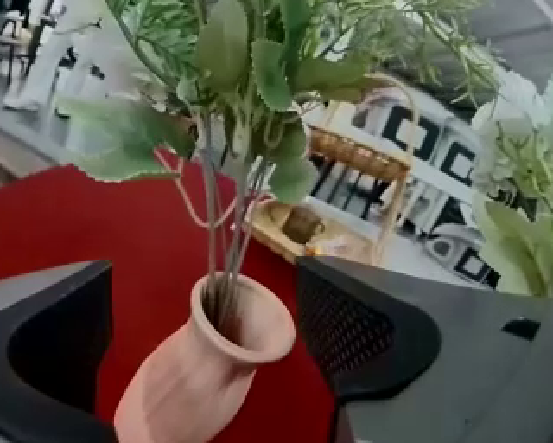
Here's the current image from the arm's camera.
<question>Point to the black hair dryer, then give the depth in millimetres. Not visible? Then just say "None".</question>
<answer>None</answer>
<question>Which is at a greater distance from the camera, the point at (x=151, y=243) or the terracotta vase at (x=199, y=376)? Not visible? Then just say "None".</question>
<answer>Of the point at (x=151, y=243) and the terracotta vase at (x=199, y=376), the one farther from the camera is the point at (x=151, y=243).</answer>
